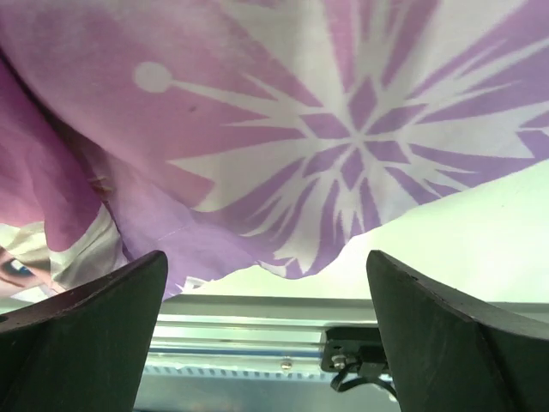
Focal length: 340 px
- camera-nearest of point (379,339) and point (247,151): point (247,151)
- camera-to-point (21,299) distance (centimeters): 23.8
- point (272,307) observed depth (centimeters): 24.4
